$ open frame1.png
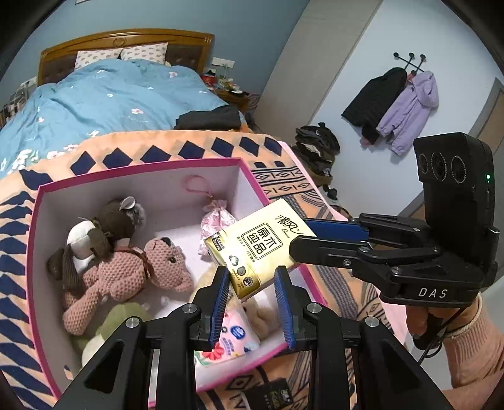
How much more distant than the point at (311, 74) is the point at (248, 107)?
67.7 cm
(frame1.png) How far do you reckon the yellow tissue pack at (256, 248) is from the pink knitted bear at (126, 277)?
14.6 cm
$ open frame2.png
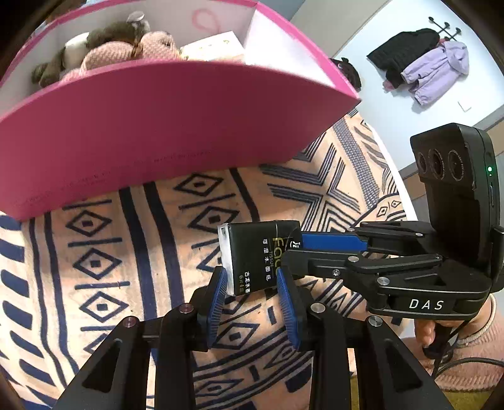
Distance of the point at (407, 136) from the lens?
93.9 cm
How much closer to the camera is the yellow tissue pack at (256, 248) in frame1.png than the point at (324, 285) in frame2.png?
4.4 cm
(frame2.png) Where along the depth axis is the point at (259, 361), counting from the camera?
13.0 cm
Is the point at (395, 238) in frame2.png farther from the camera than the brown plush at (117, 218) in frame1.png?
No
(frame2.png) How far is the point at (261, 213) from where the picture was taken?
17.2 cm
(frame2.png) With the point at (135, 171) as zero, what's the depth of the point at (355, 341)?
-5.2 cm
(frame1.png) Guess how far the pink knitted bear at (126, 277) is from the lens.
16.7 cm
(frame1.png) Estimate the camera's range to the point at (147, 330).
6.4 cm
